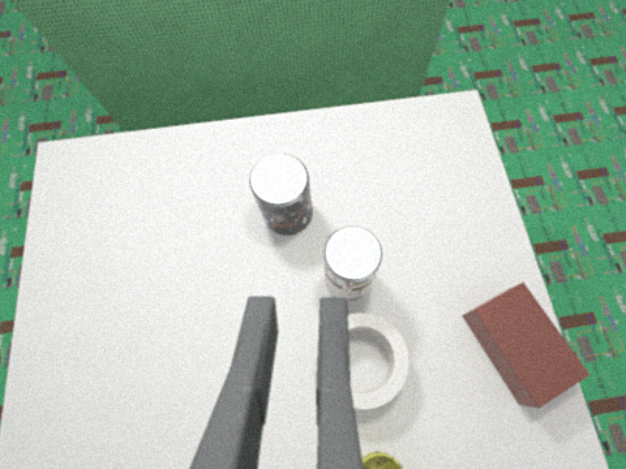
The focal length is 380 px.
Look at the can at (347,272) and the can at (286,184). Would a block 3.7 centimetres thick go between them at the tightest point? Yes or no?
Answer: yes
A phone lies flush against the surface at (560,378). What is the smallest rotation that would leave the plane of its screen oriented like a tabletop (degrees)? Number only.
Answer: 0
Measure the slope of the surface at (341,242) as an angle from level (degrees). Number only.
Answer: 0
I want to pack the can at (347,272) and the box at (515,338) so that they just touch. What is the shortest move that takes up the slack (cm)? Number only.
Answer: 12.8
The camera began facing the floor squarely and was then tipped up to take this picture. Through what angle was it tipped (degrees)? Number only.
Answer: 20
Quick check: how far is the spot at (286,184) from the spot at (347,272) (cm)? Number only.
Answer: 13.5
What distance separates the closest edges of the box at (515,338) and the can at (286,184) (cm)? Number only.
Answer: 24.7
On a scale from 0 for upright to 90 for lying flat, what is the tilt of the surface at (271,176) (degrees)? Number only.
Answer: 90
